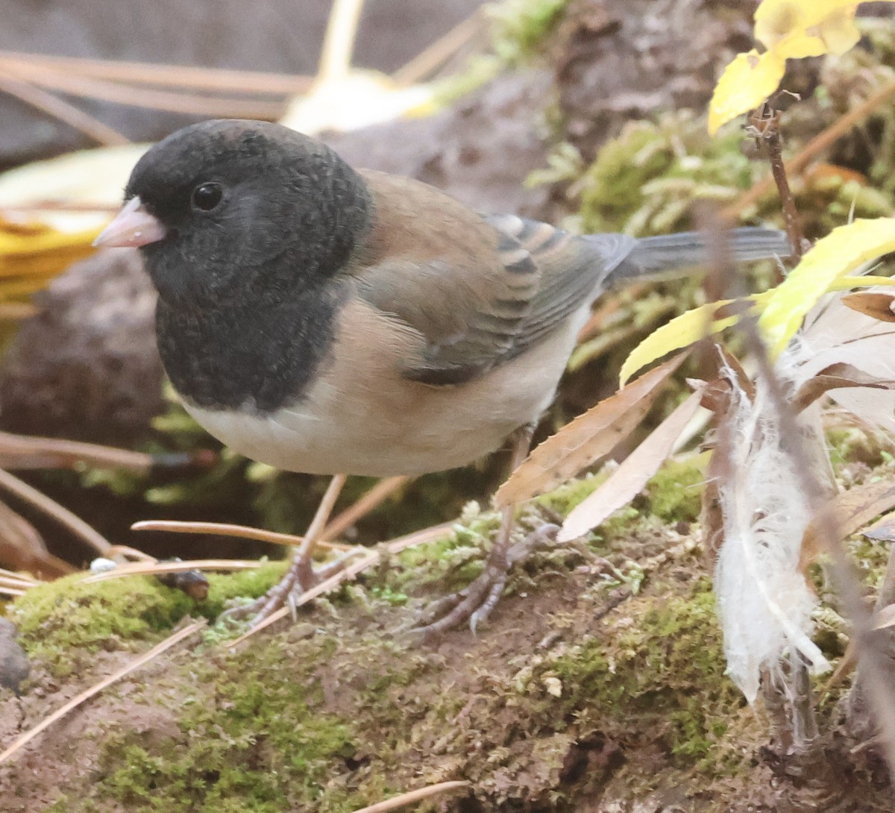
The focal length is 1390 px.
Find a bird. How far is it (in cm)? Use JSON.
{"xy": [363, 312], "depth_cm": 29.7}
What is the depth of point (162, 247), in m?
0.30
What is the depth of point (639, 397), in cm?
23.2
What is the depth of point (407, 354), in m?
0.30
